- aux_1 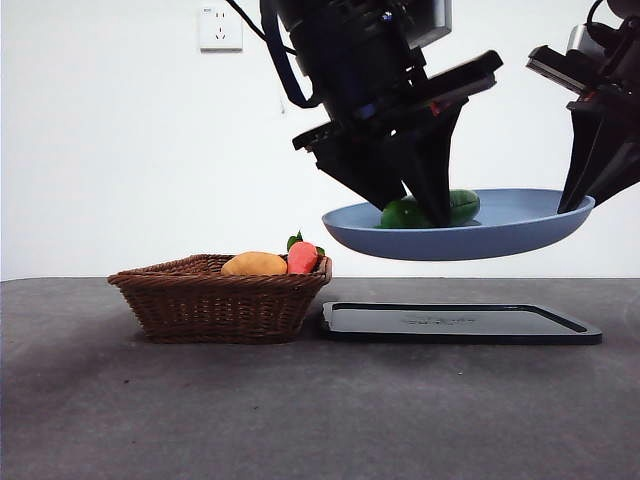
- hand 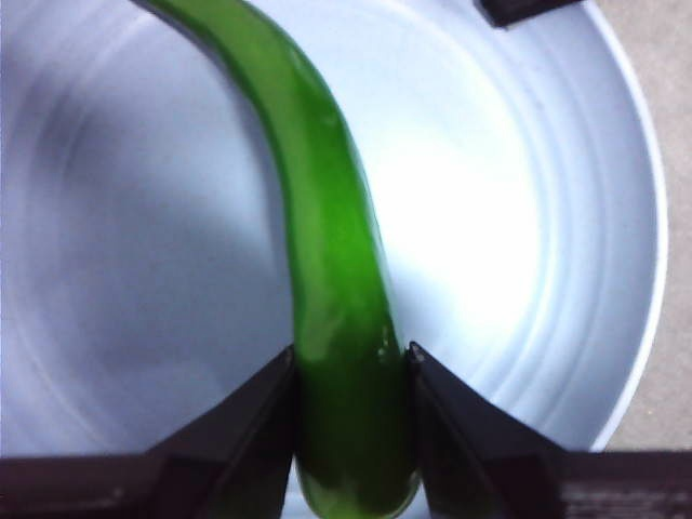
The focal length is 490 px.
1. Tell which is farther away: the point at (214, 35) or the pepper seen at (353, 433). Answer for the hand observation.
point at (214, 35)
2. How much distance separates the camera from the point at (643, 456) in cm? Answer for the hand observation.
5.7
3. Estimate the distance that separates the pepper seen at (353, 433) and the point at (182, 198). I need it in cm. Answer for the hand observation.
11.5
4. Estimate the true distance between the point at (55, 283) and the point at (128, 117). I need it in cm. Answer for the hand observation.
6.6
